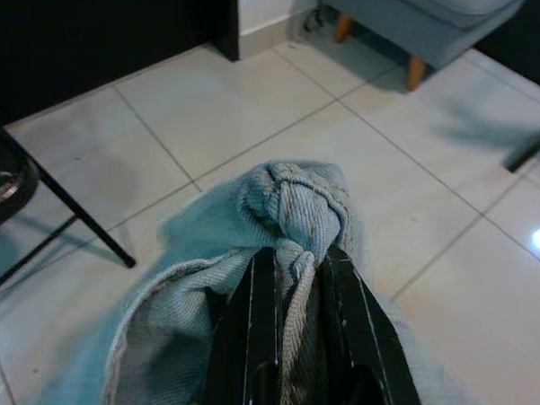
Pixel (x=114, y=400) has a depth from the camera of 8.7 cm.
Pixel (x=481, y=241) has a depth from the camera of 91.5 cm.
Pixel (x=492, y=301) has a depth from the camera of 83.5 cm.
